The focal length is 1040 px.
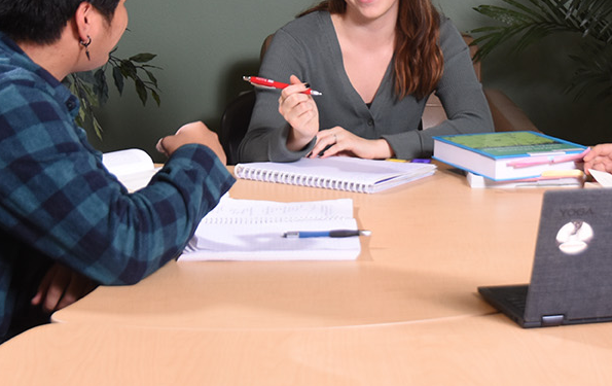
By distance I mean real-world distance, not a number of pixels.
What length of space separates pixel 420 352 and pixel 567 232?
22cm

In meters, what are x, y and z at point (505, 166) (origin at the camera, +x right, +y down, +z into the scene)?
(0.38, -0.05, 1.99)

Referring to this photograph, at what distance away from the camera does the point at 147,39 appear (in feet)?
13.2

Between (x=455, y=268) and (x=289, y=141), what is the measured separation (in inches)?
31.9

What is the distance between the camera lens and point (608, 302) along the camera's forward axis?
126 cm

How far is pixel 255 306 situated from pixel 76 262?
0.82ft

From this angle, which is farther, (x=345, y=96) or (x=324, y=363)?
(x=345, y=96)

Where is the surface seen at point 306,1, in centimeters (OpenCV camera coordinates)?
(0, -73, 398)

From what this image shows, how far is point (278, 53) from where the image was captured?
2.64 meters

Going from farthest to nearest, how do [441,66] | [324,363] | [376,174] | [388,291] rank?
[441,66], [376,174], [388,291], [324,363]

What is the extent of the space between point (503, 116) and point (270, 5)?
1158 mm

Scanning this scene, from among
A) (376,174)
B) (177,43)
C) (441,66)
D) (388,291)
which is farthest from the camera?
(177,43)

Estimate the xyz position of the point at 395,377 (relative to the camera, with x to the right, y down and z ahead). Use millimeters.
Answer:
(99, 200, 1158)

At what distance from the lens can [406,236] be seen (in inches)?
66.0

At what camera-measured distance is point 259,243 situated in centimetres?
161

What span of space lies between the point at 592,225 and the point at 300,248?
1.70 ft

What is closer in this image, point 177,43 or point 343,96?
point 343,96

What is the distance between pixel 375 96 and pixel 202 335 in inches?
58.0

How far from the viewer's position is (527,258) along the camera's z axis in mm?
1543

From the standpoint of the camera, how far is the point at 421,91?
2.67m

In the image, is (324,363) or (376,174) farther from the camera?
(376,174)

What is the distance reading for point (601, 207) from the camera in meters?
1.18

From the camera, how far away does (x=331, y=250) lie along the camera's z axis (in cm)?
157
